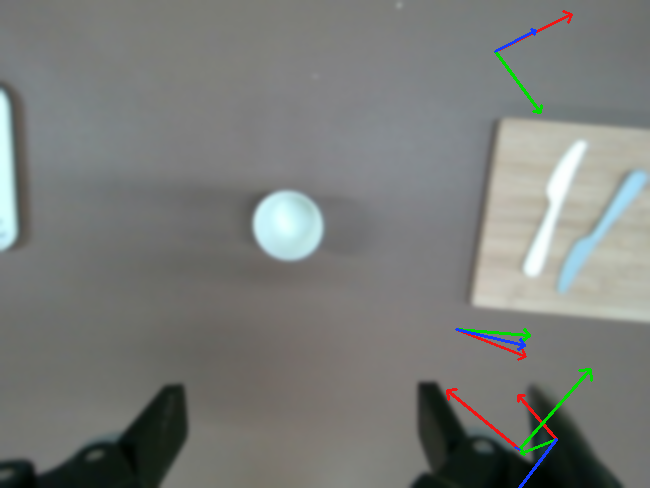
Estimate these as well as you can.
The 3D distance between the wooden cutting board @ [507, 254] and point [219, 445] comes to 48.4 cm.
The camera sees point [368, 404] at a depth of 55.2 cm.
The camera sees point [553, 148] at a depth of 46.5 cm.
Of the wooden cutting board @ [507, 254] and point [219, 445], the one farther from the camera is point [219, 445].
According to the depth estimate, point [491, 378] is 53.8 cm from the camera.
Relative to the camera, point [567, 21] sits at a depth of 45.5 cm.
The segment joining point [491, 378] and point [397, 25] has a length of 47.1 cm.
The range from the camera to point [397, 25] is 46.2 cm.
